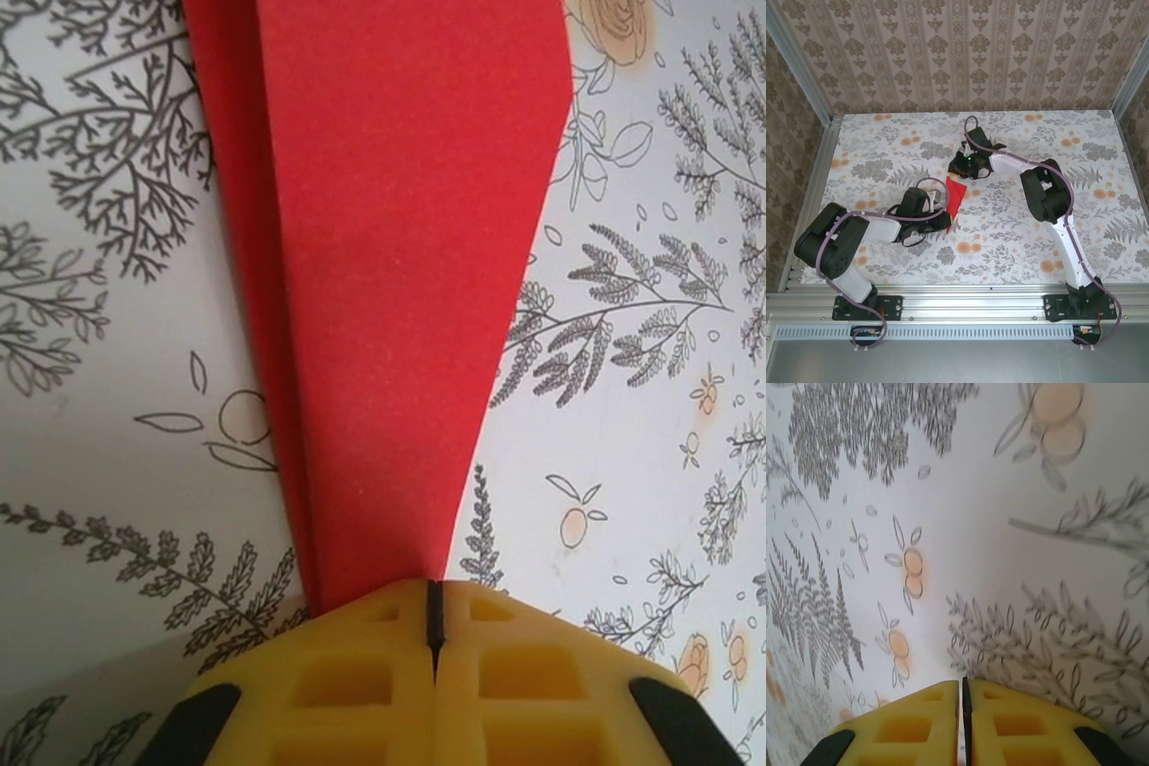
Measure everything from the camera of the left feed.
Who is nearer to the camera, point (555, 603) or the floral-print table at (736, 319)? Tell me briefly.
Going with point (555, 603).

Camera distance of point (213, 350)? Tell me briefly.
It's about 7.9 centimetres away.

How far is point (611, 271) from where the picture was taken? Tell me briefly.
I'd estimate 13.2 centimetres.

Guess how far point (349, 596) is from the lens. Tell me briefly.
It's about 8.7 centimetres away.

how far away is point (148, 85) from the camera in this shot
Tell me briefly.
7.5 centimetres from the camera.

Say how far point (148, 85) is from point (213, 350). Tell me briefly.
Looks like 3.2 centimetres.

